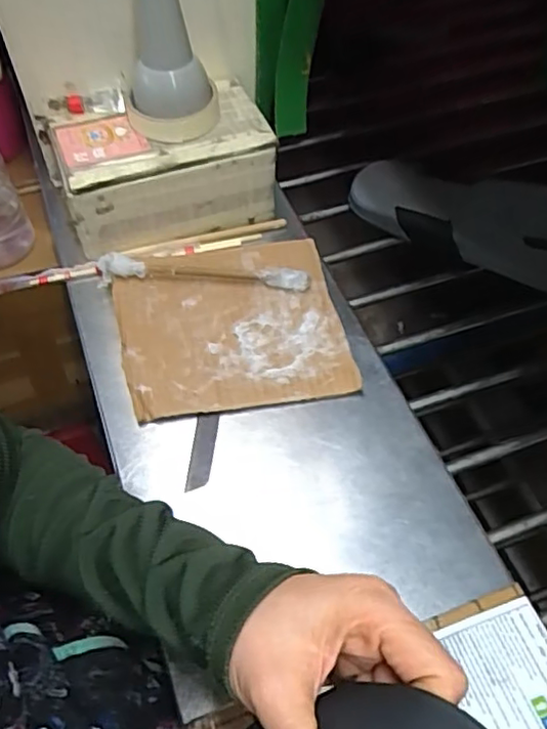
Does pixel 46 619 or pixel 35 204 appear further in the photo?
pixel 35 204

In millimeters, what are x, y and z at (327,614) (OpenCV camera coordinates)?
(20, 95, 233)

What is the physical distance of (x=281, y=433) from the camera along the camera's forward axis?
0.483 meters

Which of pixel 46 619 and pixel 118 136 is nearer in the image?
pixel 46 619

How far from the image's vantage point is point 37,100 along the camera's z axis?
57.0 cm

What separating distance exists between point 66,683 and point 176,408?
20.2 centimetres

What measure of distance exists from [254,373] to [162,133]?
22.9cm

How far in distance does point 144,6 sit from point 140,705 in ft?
1.777

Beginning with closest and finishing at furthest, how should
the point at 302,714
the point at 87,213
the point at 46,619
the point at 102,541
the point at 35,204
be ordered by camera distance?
the point at 302,714 → the point at 102,541 → the point at 46,619 → the point at 87,213 → the point at 35,204

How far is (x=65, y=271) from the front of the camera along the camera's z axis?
0.561 meters

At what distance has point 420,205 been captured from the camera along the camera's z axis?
2.152 feet

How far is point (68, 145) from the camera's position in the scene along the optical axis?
537mm

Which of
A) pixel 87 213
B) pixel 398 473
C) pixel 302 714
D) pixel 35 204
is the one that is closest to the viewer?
pixel 302 714

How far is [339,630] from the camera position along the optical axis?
0.231m

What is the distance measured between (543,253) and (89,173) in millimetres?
427

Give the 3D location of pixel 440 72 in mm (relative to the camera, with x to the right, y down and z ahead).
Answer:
(234, -410, 863)

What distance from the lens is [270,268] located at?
0.554 m

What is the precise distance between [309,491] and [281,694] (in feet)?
0.796

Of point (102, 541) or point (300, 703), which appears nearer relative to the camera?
point (300, 703)

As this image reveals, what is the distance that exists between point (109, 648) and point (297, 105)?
56.3 centimetres

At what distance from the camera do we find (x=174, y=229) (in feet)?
1.902

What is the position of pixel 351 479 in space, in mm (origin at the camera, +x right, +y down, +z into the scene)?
(58, 86, 463)

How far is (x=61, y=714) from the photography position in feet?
1.169
